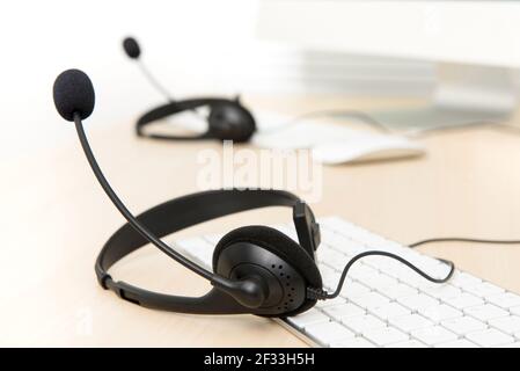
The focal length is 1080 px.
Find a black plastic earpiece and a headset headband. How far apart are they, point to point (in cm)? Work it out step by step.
Black plastic earpiece: pixel (269, 268), depth ≈ 56.1 cm
Headset headband: pixel (192, 217), depth ≈ 72.3 cm
Difference in the image plane ≈ 5.5 cm
Depth difference = 72.3 − 56.1 = 16.2 cm
Distance = √(difference in the image plane² + depth difference²) = √(5.5² + 16.2²) = 17.1 cm
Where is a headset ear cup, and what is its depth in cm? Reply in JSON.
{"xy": [277, 249], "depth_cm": 56.5}
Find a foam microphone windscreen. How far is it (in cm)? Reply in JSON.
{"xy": [73, 94], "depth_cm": 58.9}
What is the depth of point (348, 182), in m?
0.880
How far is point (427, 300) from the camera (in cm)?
59.2
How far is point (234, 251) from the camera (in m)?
0.574
